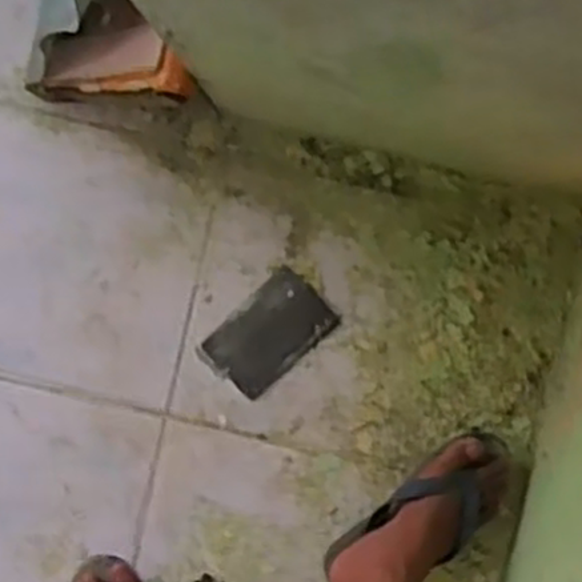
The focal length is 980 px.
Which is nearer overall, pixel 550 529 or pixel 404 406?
pixel 550 529

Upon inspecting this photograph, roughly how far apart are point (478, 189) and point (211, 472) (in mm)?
432

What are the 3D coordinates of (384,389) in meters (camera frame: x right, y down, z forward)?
(0.105, 0.111, 1.085)

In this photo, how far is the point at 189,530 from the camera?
1084 millimetres

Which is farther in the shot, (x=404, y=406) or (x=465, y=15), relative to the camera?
(x=404, y=406)

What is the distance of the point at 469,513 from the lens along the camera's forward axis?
102.9 centimetres

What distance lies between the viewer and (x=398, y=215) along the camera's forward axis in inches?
42.89

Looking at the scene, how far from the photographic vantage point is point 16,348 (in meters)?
1.101

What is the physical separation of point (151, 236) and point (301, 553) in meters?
0.393

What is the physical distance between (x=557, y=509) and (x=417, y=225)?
0.347m

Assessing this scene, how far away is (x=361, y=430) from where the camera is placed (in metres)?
1.086

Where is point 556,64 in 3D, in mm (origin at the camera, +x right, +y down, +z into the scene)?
(161, -137, 603)

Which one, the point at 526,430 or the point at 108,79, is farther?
the point at 526,430

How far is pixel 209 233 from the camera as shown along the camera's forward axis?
1099 millimetres

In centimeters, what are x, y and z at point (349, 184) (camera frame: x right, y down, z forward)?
(6.5, -11.6, 109.4)

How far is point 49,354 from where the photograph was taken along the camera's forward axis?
1.103m

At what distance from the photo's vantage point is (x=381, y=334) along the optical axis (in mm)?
1085

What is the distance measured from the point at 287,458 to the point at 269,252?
0.232 metres

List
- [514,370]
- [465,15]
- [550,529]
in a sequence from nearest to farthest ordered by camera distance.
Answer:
1. [465,15]
2. [550,529]
3. [514,370]

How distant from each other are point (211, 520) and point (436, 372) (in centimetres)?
30.4

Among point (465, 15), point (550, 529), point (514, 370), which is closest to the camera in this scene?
point (465, 15)

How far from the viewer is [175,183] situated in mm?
1092

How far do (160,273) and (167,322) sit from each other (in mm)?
55
